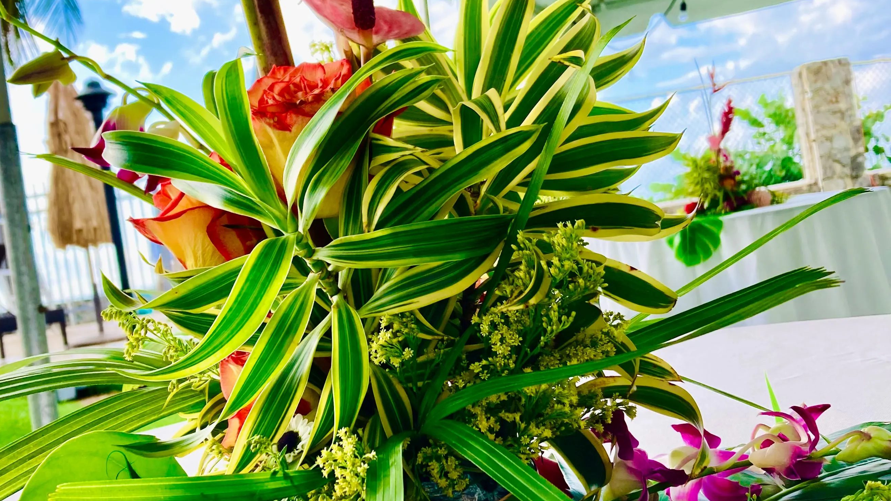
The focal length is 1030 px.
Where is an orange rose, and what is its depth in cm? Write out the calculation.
Pixel: (295, 113)
Endpoints: (294, 65), (320, 216)
Apparent span = sqrt((320 - 294)^2 + (216 - 65)^2) = 153 px
True span ≈ 7.2 cm
Distance from the camera = focal length * true span / apparent span = 1030 * 7.2 / 153 = 48.5 cm
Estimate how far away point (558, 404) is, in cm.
47.9
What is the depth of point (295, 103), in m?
0.48
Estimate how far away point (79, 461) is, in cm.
47.8
